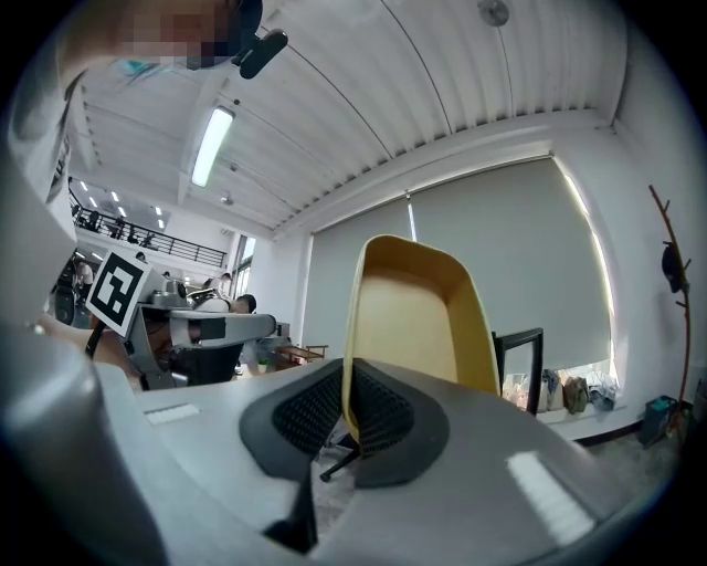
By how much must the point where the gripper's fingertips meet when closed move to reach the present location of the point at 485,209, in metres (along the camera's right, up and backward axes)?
(1.232, 0.690, -1.125)

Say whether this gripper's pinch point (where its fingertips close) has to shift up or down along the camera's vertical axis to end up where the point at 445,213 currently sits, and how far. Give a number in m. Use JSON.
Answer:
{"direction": "up", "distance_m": 0.697}

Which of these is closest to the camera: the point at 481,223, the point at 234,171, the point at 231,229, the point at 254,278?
the point at 481,223

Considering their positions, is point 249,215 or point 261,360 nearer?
point 261,360

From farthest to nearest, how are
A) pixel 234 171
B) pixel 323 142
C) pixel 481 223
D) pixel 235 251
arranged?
1. pixel 235 251
2. pixel 234 171
3. pixel 323 142
4. pixel 481 223

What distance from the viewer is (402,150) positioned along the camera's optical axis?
60.20 inches

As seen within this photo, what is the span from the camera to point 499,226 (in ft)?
3.742

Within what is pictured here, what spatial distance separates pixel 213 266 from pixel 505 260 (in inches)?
360.68

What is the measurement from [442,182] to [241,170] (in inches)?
94.68

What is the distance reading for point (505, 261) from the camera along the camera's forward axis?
3.566 ft

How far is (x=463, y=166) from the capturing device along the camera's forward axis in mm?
1286

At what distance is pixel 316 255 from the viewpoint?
8.313 feet

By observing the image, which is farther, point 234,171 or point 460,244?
point 234,171

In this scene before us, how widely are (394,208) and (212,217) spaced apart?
9.607 feet

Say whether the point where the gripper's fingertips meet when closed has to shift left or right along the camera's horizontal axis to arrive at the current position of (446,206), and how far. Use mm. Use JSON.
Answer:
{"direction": "right", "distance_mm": 960}

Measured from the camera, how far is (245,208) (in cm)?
244.1

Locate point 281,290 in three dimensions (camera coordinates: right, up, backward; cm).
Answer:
(-119.9, -19.2, -269.9)

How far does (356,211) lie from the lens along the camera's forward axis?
2.125 meters

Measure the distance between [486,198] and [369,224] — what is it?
1.318 meters

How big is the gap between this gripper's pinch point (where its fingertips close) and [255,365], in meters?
2.247

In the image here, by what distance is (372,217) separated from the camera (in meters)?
2.025

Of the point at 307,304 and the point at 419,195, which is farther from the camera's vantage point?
the point at 307,304

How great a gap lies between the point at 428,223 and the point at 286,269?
2.229m

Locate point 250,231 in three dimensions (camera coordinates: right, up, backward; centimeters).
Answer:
(-193.6, 89.9, -283.7)

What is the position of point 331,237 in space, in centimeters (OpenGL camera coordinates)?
(-29.5, 61.3, -240.4)

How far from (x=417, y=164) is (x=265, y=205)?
2281 millimetres

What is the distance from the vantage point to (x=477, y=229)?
1265 millimetres
